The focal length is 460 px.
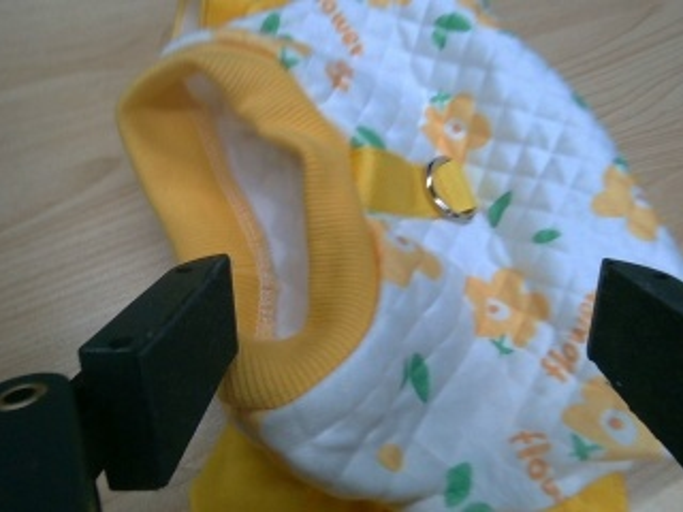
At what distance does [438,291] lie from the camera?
0.127m

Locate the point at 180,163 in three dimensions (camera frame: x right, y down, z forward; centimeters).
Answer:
(-4.9, -2.8, 14.4)

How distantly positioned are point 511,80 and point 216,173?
10.7cm

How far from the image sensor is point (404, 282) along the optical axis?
117mm

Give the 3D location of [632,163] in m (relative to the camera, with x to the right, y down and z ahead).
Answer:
(0.125, -0.040, 0.191)

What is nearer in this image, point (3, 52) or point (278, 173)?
point (278, 173)

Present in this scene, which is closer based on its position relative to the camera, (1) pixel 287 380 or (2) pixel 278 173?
(1) pixel 287 380

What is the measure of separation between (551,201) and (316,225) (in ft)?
0.266

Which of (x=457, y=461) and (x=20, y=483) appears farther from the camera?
(x=457, y=461)

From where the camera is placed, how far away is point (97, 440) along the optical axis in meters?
0.066

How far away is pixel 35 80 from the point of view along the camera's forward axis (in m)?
0.187

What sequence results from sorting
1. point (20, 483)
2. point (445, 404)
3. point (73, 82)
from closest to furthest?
point (20, 483), point (445, 404), point (73, 82)

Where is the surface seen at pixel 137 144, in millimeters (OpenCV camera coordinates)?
(-61, -34, 142)

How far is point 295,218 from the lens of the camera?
0.137m

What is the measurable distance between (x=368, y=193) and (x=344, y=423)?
0.067m

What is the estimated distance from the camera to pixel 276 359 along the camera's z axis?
4.05 inches

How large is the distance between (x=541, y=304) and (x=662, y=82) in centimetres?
16.1

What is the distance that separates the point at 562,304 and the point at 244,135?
0.359ft

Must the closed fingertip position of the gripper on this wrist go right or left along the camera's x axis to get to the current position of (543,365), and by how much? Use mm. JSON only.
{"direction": "right", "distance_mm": 42}

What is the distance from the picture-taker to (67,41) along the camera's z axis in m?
0.199

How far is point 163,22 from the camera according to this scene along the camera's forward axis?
210mm

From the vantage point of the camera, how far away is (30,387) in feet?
0.207

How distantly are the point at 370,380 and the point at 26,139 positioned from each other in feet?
0.512

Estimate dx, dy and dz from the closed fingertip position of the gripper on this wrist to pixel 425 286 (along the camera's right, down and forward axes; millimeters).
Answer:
(6, 2, 11)

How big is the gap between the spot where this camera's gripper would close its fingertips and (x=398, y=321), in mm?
10

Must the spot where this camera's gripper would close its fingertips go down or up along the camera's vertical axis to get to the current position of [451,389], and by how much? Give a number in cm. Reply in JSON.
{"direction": "down", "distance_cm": 3.0}

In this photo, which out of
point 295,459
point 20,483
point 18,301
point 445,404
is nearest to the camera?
point 20,483
